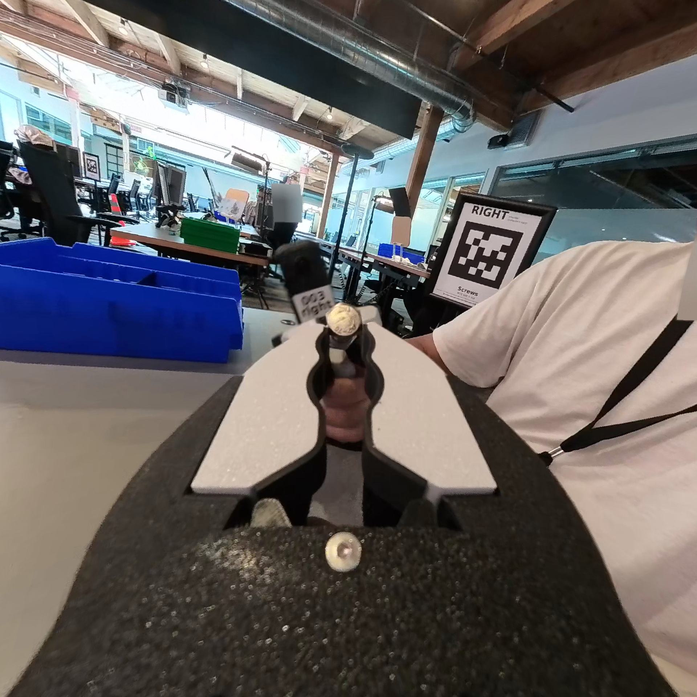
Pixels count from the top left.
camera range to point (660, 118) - 8.6 feet
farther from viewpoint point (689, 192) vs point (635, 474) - point (689, 192)
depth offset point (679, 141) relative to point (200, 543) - 8.3 feet
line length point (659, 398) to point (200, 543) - 1.4 feet
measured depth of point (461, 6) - 9.6 feet
